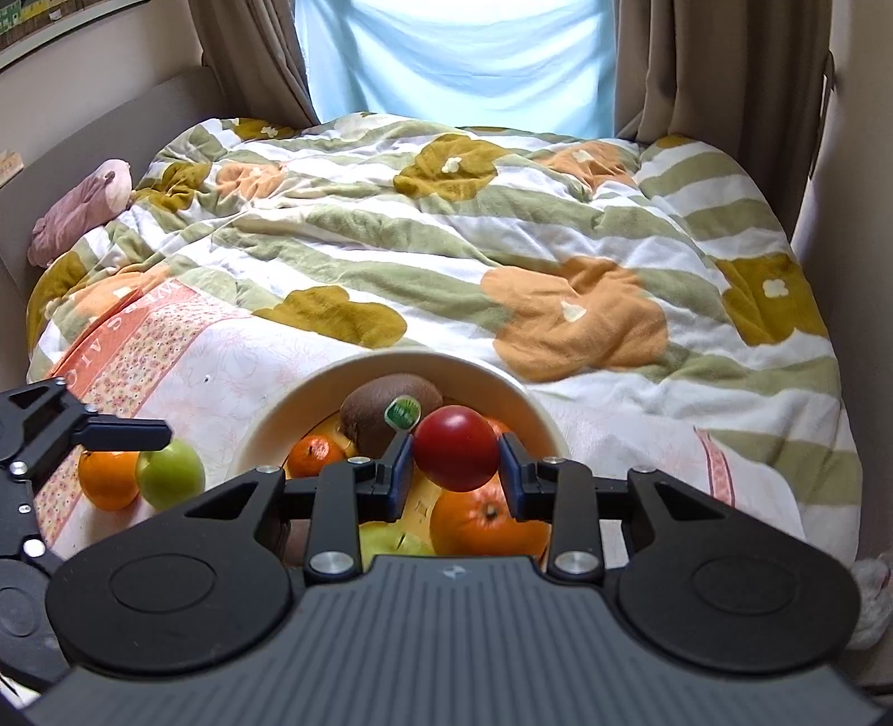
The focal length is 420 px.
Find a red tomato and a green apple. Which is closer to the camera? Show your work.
Red tomato: pixel (456, 455), depth ~ 13.1 cm
Green apple: pixel (171, 473), depth ~ 21.0 cm
Comparison: 13.1 < 21.0
Closer: red tomato
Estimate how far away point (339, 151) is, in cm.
111.1
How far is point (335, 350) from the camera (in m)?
0.347
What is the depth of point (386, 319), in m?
0.599
